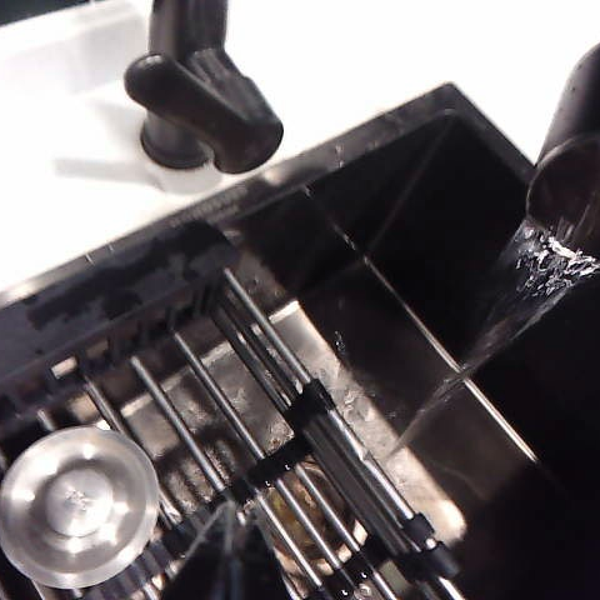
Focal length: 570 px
Estimate how far the round steel drain lid sits to the left or right of the gripper tips. [centimeters] Say it as you would aloud. Answer: eleven centimetres to the left
How far away from the viewer does the round steel drain lid sit? [centimeters] Say it as you would aloud. Answer: thirty-two centimetres
